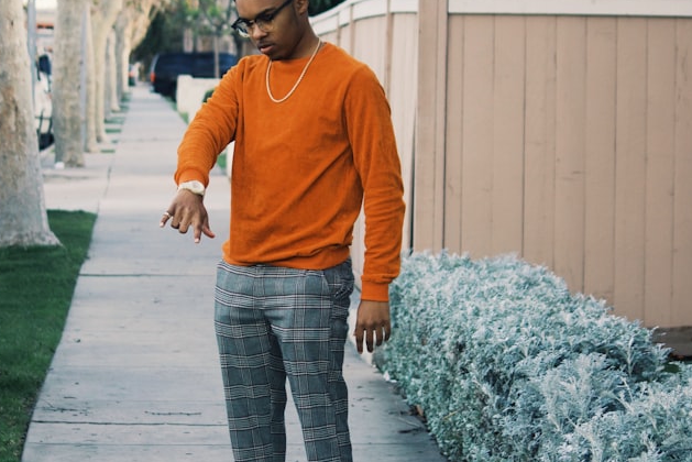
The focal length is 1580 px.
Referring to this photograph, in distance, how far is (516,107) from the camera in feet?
29.4

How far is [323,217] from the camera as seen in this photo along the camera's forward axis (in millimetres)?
4456

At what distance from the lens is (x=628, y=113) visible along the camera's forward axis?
29.8 feet

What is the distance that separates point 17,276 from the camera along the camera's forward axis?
11.8 m

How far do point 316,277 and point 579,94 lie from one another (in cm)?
485

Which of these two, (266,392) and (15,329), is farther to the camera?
(15,329)

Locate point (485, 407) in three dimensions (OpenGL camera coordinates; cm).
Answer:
(50, -64, -568)

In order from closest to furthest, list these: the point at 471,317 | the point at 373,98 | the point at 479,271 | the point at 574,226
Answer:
1. the point at 373,98
2. the point at 471,317
3. the point at 479,271
4. the point at 574,226

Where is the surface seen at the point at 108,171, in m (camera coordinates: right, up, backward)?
(-3.65, 0.92, -24.16)

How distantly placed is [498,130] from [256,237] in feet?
15.2

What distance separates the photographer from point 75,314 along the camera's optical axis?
1035 cm

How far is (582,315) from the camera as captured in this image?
6334mm

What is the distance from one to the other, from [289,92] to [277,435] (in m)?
1.02

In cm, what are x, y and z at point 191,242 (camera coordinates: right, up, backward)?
(-144, -11, -1469)

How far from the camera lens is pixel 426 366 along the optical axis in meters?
6.94

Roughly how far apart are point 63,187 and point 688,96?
13.1m

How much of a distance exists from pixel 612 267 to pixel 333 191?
16.3 ft

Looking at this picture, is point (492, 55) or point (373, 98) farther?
point (492, 55)

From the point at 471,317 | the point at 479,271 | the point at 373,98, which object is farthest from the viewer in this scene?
the point at 479,271

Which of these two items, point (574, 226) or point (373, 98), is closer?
point (373, 98)

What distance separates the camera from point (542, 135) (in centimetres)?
900

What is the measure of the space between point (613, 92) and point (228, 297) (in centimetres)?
495

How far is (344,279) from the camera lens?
4.54 meters
